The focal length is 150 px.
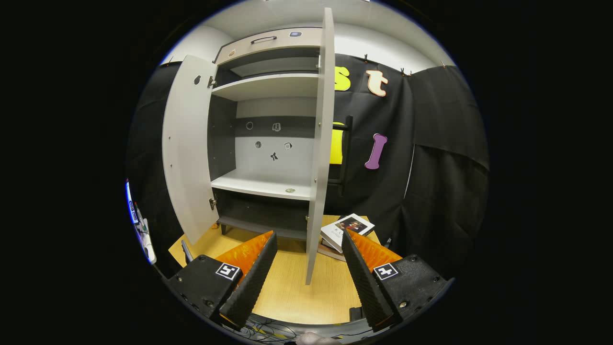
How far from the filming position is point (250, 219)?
0.69 metres

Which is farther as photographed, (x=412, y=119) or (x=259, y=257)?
(x=412, y=119)

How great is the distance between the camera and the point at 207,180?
56.5 cm

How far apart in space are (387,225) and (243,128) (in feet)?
4.94

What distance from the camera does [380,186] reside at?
1066mm

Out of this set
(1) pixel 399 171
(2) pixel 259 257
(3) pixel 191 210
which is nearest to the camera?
(2) pixel 259 257

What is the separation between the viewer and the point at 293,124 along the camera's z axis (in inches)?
27.91

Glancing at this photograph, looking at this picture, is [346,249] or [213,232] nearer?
[346,249]

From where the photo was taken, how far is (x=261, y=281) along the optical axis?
0.09 m

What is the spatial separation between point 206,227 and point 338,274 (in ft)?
2.18

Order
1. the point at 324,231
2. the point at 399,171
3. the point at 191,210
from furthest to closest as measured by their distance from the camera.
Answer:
the point at 399,171
the point at 324,231
the point at 191,210

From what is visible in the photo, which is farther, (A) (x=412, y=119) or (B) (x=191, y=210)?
(A) (x=412, y=119)

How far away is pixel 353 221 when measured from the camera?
0.72 meters

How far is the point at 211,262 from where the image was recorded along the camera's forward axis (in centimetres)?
6.8

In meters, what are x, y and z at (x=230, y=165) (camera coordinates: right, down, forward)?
(-0.454, -0.127, 0.763)

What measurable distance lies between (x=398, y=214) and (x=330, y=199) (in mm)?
718

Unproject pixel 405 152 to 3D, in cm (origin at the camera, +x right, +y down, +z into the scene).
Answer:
(78.5, -28.4, 92.0)

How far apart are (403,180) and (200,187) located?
1388 mm

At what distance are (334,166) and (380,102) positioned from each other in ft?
2.22

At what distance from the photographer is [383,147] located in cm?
93.8

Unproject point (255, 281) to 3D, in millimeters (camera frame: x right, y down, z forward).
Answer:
(-37, 80, 75)

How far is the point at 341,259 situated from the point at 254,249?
1.924 ft

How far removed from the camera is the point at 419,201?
2.837 feet
